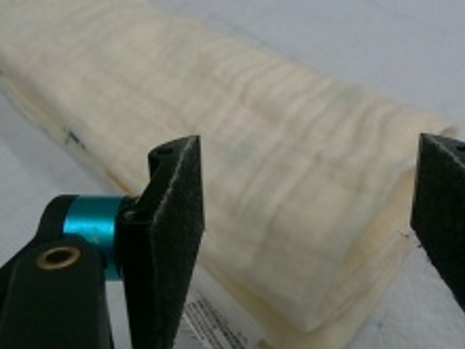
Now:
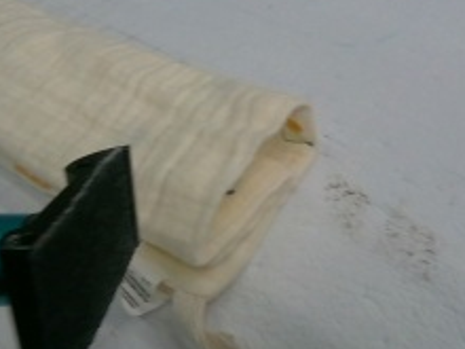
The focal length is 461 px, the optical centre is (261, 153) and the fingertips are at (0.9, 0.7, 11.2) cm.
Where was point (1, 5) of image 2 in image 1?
out of view
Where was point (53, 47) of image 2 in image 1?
[155, 40]
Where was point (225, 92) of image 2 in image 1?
[348, 103]
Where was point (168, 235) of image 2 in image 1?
[274, 290]
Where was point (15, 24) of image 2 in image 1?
[118, 13]
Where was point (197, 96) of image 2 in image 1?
[314, 106]
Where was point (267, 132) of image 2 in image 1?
[405, 164]
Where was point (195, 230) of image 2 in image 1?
[308, 290]
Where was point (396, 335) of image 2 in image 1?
out of view
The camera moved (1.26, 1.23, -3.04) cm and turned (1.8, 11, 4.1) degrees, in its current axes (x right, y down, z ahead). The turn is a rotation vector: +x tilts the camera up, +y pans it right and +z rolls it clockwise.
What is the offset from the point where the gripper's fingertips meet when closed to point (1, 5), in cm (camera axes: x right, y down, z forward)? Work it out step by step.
Match in image 1: out of view, so can't triangulate
Depth ≈ 24.1 cm
Right of the camera ≈ -13.8 cm
Down from the camera ≈ -7.8 cm
Offset = (right, down, depth) − fingertips = (-13.8, -7.8, 24.1) − (0.9, 0.7, 11.2) = (-14.7, -8.5, 12.9) cm
Is that point where the fingertips would close? no
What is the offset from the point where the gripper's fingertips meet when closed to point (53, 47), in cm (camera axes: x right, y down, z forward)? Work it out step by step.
Match in image 1: (155, 40)
Lens distortion: small
Corrected for the turn = (155, 40) rotated by (-1.8, -11, -4.1) degrees = (49, 60)
Shift in y = 60 − 47 = 13 px
Pixels from centre = 60 − 153 = -93 px
Depth = (focal length × move down − pixels from centre × move ahead) / shift = (461 × 1.23 − (-93) × (-3.04)) / 13 = (567.03 − 282.72) / 13 = 284.31 / 13 = 21.9 cm
Right of the camera = (x − centre x) × depth / focal length = (53 − 261) × 21.9 / 461 = -9.9 cm
Down from the camera = (y − centre y) × depth / focal length = (47 − 153) × 21.9 / 461 = -5.0 cm
Offset = (right, down, depth) − fingertips = (-9.9, -5.0, 21.9) − (0.9, 0.7, 11.2) = (-10.8, -5.7, 10.7) cm
Is that point where the fingertips would close? no
